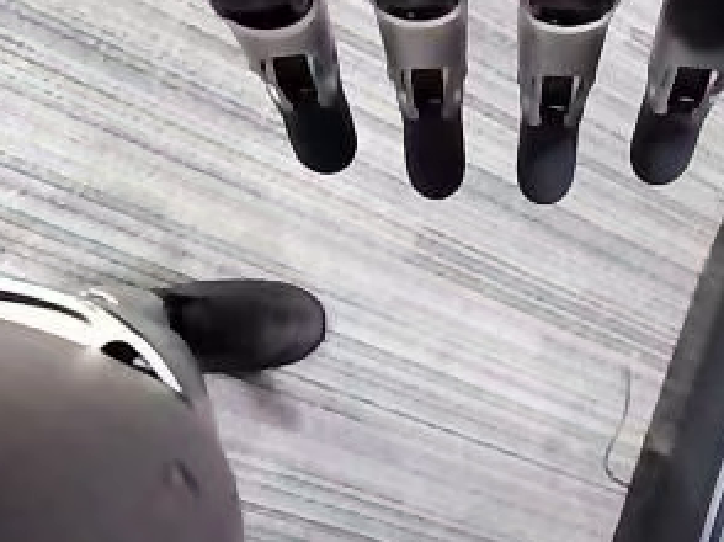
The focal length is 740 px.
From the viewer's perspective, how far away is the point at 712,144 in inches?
24.41

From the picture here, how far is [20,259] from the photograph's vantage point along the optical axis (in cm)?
56.3

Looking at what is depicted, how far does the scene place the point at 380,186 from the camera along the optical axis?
0.588 m

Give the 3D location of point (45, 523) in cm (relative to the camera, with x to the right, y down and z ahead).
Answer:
(-5.1, 4.2, 13.3)

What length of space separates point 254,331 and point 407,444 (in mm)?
147

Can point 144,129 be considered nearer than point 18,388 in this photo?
No

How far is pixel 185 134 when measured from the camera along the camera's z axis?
57.8 cm

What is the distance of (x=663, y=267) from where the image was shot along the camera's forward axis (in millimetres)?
606

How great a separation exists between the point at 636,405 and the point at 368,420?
0.226 meters

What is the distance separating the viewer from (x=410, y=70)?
0.148 meters

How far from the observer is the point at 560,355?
0.589 meters

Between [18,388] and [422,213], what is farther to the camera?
[422,213]

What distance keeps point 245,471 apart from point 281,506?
0.037m

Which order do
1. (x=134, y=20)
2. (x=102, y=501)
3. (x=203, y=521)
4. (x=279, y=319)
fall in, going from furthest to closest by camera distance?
(x=134, y=20) > (x=279, y=319) > (x=203, y=521) > (x=102, y=501)

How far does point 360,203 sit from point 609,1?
1.546 ft

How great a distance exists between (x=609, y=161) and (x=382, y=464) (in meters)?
0.309

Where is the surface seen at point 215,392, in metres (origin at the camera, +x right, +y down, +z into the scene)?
(-0.102, 0.089, 0.562)

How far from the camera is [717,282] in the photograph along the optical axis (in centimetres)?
60.5

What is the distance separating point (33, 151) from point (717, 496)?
513 mm

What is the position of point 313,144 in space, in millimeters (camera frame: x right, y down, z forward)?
(-9, -26, 165)

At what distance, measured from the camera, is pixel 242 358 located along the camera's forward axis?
529 mm

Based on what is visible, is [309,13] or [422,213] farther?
[422,213]

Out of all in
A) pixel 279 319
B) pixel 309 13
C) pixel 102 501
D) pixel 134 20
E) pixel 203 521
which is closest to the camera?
pixel 309 13
